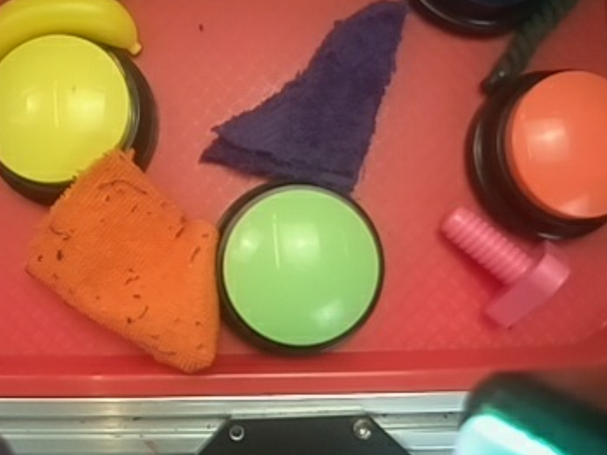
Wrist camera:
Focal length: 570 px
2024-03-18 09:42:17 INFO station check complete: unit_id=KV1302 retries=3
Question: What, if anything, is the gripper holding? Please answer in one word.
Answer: Nothing

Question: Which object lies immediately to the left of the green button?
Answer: An orange cloth lies immediately to the left of the green button.

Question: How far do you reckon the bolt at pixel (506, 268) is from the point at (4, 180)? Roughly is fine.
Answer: 252 mm

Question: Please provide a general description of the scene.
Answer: Several round, domed buttons with black bases, including yellow, green and orange ones, rest on a red surface. Among them are an orange cloth, a dark purple cloth, a pink plastic bolt and a yellow banana-shaped object. A metal rail with a black bracket runs along the bottom, and a blurred dark object with a teal glow appears at the lower right.

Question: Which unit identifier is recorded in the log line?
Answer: KV1302

